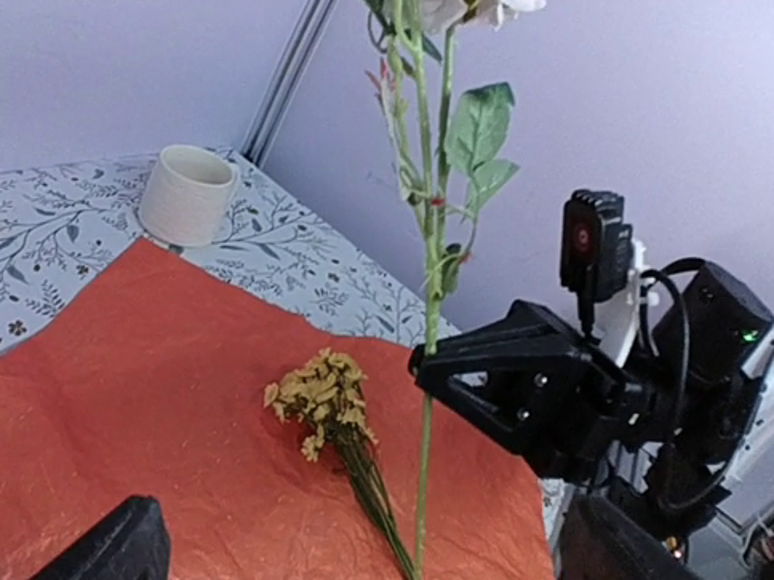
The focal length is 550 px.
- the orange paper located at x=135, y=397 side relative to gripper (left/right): left
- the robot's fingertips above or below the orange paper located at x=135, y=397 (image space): below
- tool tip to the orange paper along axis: 25.5 centimeters
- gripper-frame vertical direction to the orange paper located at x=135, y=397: down
